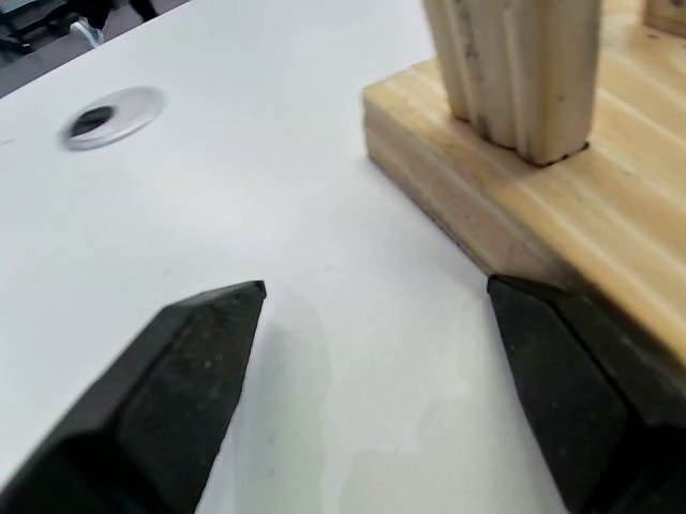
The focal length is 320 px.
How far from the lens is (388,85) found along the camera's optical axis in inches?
5.24

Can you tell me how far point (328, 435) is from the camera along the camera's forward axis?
0.086 meters

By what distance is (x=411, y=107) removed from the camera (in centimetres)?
12.1

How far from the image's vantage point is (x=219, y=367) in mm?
72

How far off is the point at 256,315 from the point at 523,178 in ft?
0.273

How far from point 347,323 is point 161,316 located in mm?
54

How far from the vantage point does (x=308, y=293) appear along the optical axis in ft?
0.371

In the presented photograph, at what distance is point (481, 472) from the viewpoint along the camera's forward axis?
7.7 cm

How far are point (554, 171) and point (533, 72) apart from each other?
0.028 metres

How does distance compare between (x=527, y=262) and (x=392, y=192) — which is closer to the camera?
(x=527, y=262)

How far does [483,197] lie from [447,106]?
0.149ft

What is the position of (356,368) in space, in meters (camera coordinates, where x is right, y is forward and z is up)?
(0.000, 0.096, -0.028)

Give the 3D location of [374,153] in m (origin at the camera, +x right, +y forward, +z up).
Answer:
(0.008, 0.145, 0.054)

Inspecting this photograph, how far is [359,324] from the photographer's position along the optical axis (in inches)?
4.08

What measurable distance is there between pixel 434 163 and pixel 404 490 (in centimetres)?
9.5

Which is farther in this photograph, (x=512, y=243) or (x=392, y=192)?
(x=392, y=192)

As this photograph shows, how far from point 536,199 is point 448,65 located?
50 mm

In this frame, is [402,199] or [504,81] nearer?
[504,81]

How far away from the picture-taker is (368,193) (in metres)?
0.139

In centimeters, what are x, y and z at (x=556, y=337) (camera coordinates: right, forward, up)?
(3.9, 6.4, -1.3)

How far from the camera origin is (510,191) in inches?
3.52
